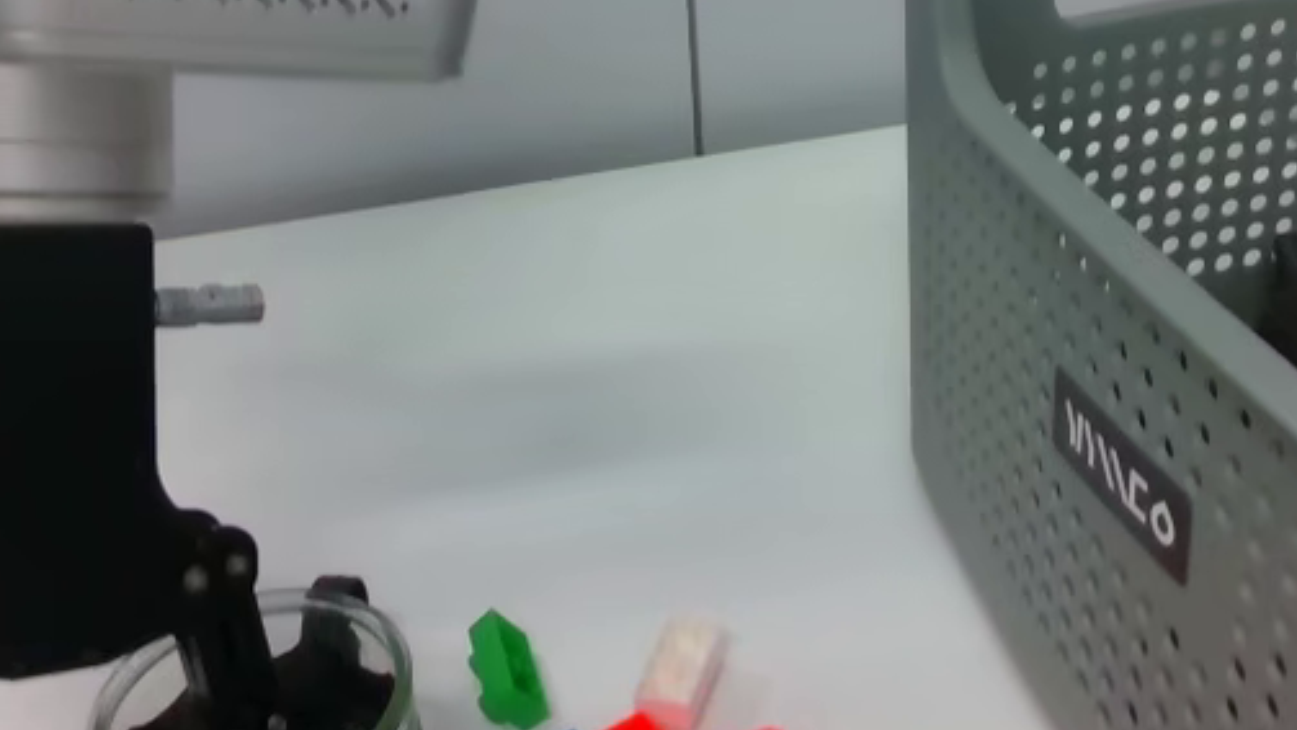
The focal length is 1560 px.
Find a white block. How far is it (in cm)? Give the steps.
Pixel: (684, 669)
Endpoints: (650, 658), (714, 686)
Span in pixels = √((714 − 650)² + (686 − 658)²) = 70 px
True span ≈ 1.9 cm
Depth = focal length × true span / span in pixels = 1560 × 1.9 / 70 = 42.3 cm
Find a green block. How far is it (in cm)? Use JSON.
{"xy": [501, 651], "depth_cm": 42.6}
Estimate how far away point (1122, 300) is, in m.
0.32
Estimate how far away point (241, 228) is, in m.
0.71
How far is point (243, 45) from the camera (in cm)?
30.7
